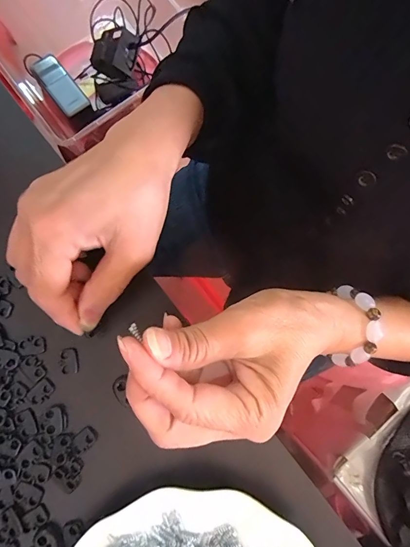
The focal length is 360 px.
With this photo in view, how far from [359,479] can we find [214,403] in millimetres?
486

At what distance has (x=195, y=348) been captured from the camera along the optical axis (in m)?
0.176

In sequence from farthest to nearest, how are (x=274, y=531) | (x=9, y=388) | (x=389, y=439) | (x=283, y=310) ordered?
(x=389, y=439) → (x=9, y=388) → (x=274, y=531) → (x=283, y=310)

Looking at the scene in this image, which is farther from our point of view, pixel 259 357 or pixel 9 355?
pixel 9 355

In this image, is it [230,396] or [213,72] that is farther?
[213,72]

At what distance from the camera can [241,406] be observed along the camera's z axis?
0.552 ft

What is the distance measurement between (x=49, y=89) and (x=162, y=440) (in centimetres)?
71.6

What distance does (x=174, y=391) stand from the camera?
161 millimetres

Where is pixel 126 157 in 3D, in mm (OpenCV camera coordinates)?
(-45, -67, 207)

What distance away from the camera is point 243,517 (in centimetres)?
22.1

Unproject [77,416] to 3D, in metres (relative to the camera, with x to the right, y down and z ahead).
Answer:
(-0.090, 0.100, 0.250)

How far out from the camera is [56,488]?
0.780 feet

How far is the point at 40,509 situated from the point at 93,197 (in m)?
0.206

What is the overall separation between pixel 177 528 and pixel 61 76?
747 millimetres

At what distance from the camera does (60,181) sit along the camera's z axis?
200 mm

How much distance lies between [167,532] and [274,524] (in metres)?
0.066

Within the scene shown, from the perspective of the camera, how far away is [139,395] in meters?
0.177

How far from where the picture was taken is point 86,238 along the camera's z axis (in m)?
0.198

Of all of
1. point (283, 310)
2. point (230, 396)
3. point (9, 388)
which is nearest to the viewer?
point (230, 396)

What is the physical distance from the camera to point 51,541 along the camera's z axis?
0.753 ft

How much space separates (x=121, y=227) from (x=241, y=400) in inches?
4.50

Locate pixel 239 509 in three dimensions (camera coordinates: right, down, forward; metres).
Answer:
(0.021, 0.147, 0.222)
